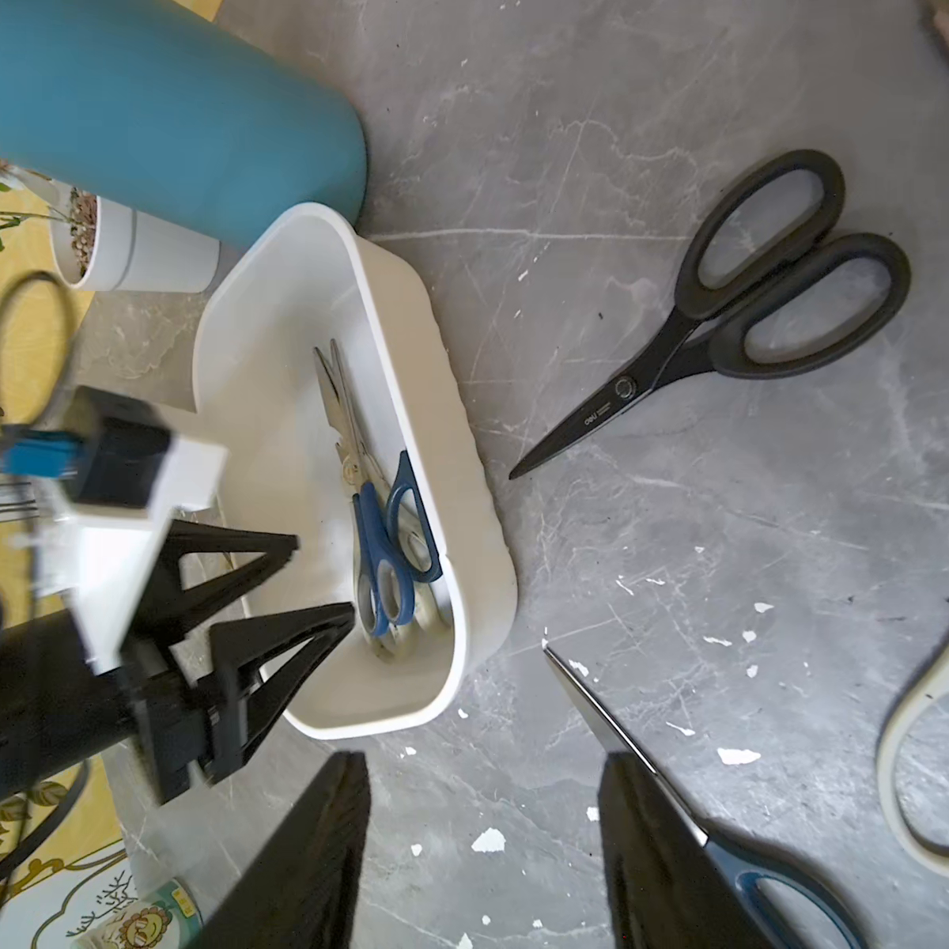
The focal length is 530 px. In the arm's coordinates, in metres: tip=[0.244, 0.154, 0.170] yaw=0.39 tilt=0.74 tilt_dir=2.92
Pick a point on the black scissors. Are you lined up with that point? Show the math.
Black scissors: pixel (797, 262)
Going straight down, the gripper lands at: (704, 582)
Gap right in the picture ~ 0.030 m
Gap up in the picture ~ 0.118 m
Picture right, in the arm's axes = (cos(yaw), sin(yaw)) = (cos(0.39), sin(0.39)) = (0.925, 0.380)
Picture up, in the arm's axes = (-sin(yaw), cos(yaw)) = (-0.380, 0.925)
Move = gap right * picture right + gap up * picture up = 0.030 * (0.925, 0.380) + 0.118 * (-0.380, 0.925) = (-0.017, 0.121) m
New position = tip + move = (0.244, 0.154) + (-0.017, 0.121) = (0.227, 0.275) m
Distance to move = sqrt((-0.017)**2 + 0.121**2) = 0.122 m
Lined up (within 0.02 m)? 0.122 >= 0.02, so no
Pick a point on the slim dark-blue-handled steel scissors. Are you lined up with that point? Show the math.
Slim dark-blue-handled steel scissors: pixel (739, 861)
Going straight down, the gripper lands at: (704, 582)
Gap right in the picture ~ 0.019 m
Gap up in the picture ~ -0.105 m
Picture right, in the arm's axes = (cos(yaw), sin(yaw)) = (cos(0.39), sin(0.39)) = (0.925, 0.380)
Picture up, in the arm's axes = (-sin(yaw), cos(yaw)) = (-0.380, 0.925)
Move = gap right * picture right + gap up * picture up = 0.019 * (0.925, 0.380) + (-0.105) * (-0.380, 0.925) = (0.057, -0.090) m
New position = tip + move = (0.244, 0.154) + (0.057, -0.090) = (0.301, 0.064) m
Distance to move = sqrt(0.057**2 + (-0.090)**2) = 0.107 m
Lined up (within 0.02 m)? 0.107 >= 0.02, so no
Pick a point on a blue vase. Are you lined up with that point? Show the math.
Blue vase: pixel (111, 93)
Going straight down, the gripper lands at: (704, 582)
Gap right in the picture ~ -0.197 m
Gap up in the picture ~ 0.185 m
Picture right, in the arm's axes = (cos(yaw), sin(yaw)) = (cos(0.39), sin(0.39)) = (0.925, 0.380)
Picture up, in the arm's axes = (-sin(yaw), cos(yaw)) = (-0.380, 0.925)
Move = gap right * picture right + gap up * picture up = -0.197 * (0.925, 0.380) + 0.185 * (-0.380, 0.925) = (-0.253, 0.096) m
New position = tip + move = (0.244, 0.154) + (-0.253, 0.096) = (-0.009, 0.250) m
Distance to move = sqrt((-0.253)**2 + 0.096**2) = 0.271 m
Lined up (within 0.02 m)? 0.271 >= 0.02, so no
